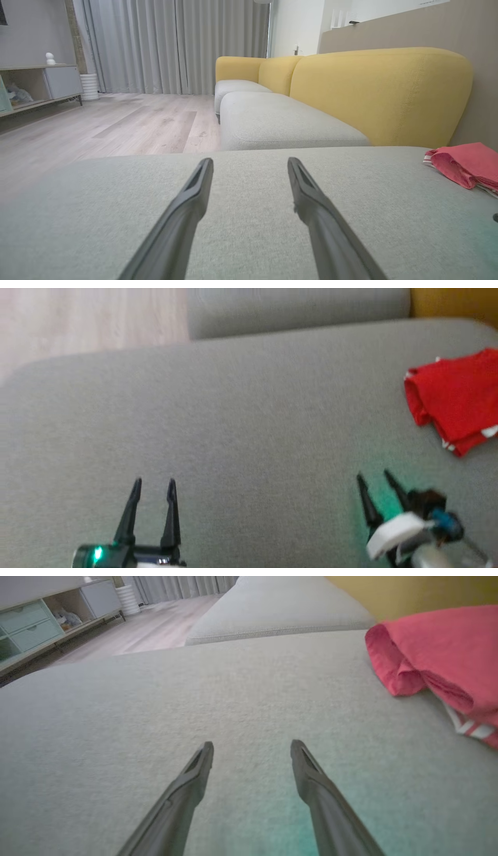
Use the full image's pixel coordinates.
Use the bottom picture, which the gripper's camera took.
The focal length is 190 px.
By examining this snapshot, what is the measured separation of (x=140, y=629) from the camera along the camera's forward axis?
2.07 metres

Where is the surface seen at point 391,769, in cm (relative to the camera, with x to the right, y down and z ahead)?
(9.9, 2.7, 13.1)

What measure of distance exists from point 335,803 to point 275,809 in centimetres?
6.3

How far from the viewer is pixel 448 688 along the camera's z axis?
14.4 cm

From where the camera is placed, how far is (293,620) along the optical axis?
1.623 ft

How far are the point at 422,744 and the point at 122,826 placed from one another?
227mm

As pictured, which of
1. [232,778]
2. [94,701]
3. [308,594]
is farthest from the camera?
[308,594]

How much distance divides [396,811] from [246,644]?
0.30m

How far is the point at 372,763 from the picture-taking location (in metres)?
0.14

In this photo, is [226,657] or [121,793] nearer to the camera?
[121,793]

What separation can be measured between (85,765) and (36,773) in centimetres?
5.4

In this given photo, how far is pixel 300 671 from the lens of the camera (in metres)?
0.23

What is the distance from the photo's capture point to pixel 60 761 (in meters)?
0.18

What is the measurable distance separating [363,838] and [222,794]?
0.315 ft

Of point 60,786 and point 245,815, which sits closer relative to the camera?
point 245,815

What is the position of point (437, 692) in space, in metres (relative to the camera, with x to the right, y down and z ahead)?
(0.158, -0.033, 0.154)

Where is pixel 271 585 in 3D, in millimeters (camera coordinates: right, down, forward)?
(91, -607, 781)

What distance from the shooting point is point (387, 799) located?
0.12 meters

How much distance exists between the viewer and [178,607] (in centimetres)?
270.7

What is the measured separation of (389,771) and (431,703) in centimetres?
9.4

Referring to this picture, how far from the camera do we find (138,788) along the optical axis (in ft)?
0.48

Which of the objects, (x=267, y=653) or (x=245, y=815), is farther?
(x=267, y=653)

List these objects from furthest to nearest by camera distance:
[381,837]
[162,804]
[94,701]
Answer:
[94,701] → [381,837] → [162,804]
